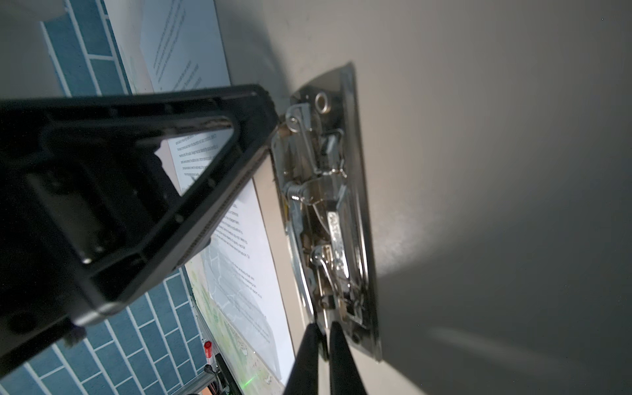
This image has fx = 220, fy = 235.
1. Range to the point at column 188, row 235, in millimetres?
75 millimeters
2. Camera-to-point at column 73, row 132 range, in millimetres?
64 millimeters
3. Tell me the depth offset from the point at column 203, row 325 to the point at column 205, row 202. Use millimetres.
-530 millimeters
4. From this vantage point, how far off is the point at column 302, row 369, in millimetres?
68 millimeters
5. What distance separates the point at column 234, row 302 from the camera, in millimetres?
246 millimeters
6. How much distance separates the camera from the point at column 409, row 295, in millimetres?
70 millimeters
